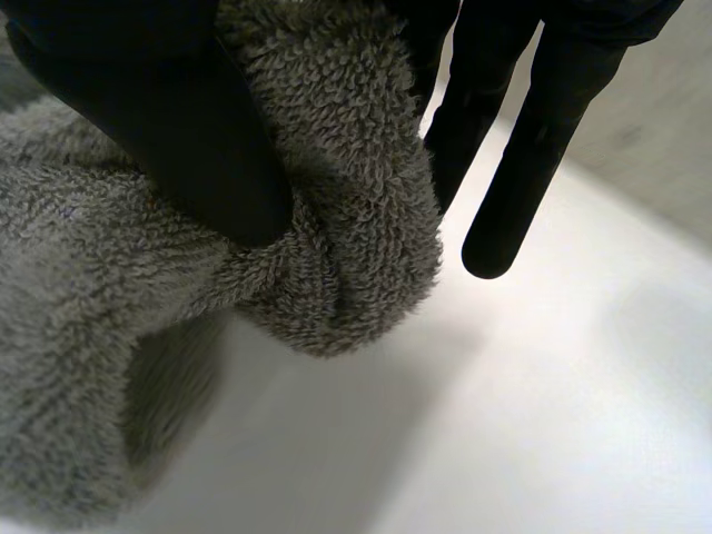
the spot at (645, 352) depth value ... 11.6 in
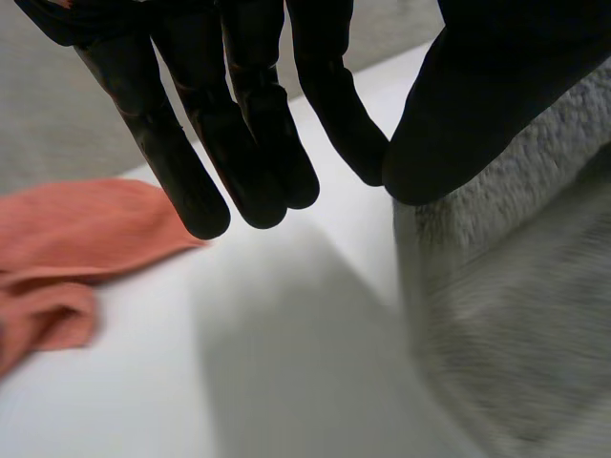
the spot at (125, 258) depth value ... 11.0 in
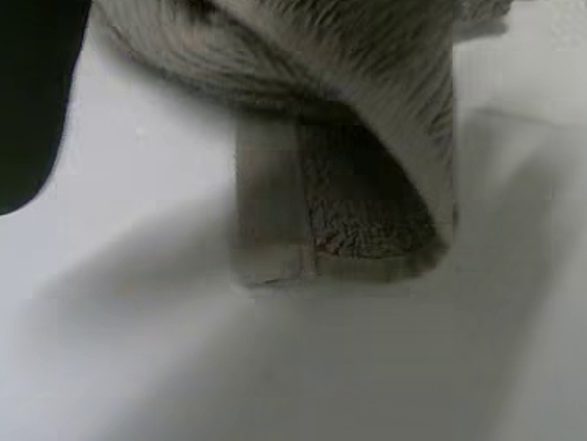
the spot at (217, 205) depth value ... 7.4 in
